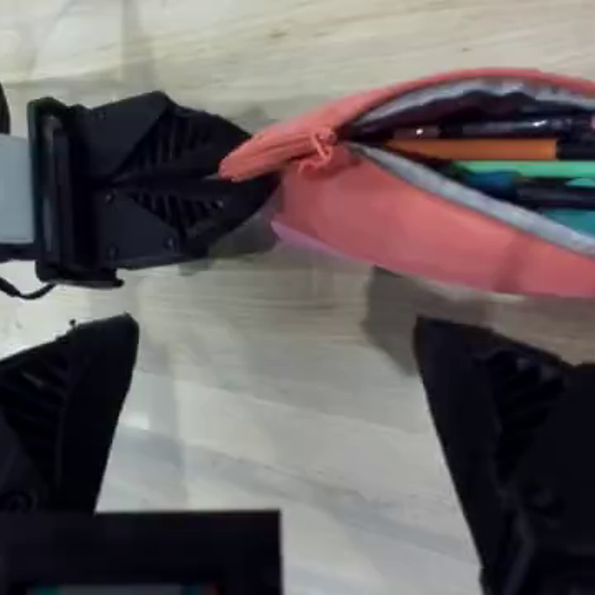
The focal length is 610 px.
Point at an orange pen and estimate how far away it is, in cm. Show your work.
Pixel: (461, 149)
Endpoints: (392, 149), (556, 149)
Apparent span = 556 - 392 = 164 px
True span ≈ 7.4 cm
Distance from the camera = focal length × true span / apparent span = 610 × 7.4 / 164 = 27.5 cm
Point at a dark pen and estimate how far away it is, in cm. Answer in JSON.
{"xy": [513, 126], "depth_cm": 27.6}
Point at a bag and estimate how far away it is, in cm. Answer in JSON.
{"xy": [447, 232], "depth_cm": 26.3}
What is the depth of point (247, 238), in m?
0.408
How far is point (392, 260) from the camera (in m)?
0.302
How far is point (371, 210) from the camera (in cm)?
28.9
